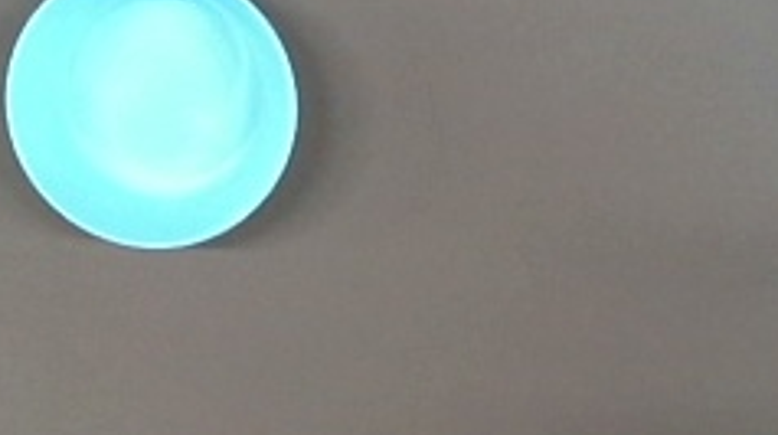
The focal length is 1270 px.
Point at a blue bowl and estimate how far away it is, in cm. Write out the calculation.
Location: (145, 76)
Endpoints: (4, 103), (295, 103)
Size in pixels = 295 - 4 = 291 px
Actual size ≈ 12.1 cm
Depth = focal length * actual size / size in pixels = 1270 * 12.1 / 291 = 52.8 cm
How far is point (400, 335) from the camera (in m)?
0.598
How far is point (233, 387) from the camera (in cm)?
60.3
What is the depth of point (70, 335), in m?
0.594
